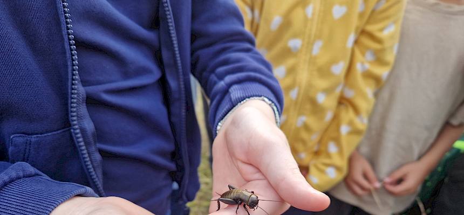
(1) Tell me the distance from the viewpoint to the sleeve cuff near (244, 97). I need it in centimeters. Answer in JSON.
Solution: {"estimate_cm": 38.8}
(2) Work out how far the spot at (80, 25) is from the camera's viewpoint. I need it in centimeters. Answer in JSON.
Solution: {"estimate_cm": 34.0}
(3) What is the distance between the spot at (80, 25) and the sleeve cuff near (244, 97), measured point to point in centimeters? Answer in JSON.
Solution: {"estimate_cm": 17.1}
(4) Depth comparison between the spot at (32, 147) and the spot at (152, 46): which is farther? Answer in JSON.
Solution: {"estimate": "spot at (152, 46)"}
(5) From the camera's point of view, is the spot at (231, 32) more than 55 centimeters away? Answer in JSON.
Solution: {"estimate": false}
